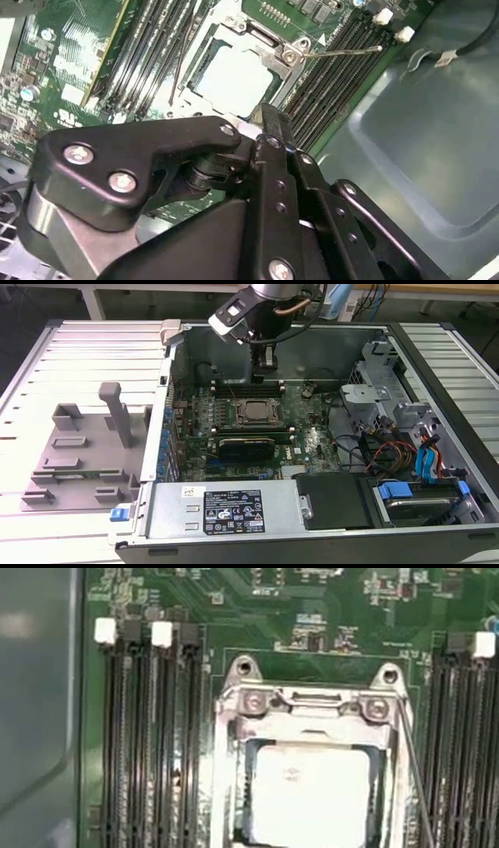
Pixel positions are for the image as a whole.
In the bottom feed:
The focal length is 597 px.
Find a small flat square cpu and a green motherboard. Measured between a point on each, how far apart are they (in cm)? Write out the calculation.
Small flat square cpu: pixel (308, 799), depth: about 22.7 cm
Green motherboard: pixel (426, 579), depth: about 22.6 cm
Gap in the image plane: about 9.5 cm
Depth gap = 22.7 - 22.6 = 0.1 cm
Total distance = sqrt(gap in the image plane^2 + depth gap^2) = sqrt(9.5^2 + 0.1^2) = 9.5 cm
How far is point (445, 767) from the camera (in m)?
0.231
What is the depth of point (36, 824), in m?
0.205
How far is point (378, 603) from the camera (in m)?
0.228
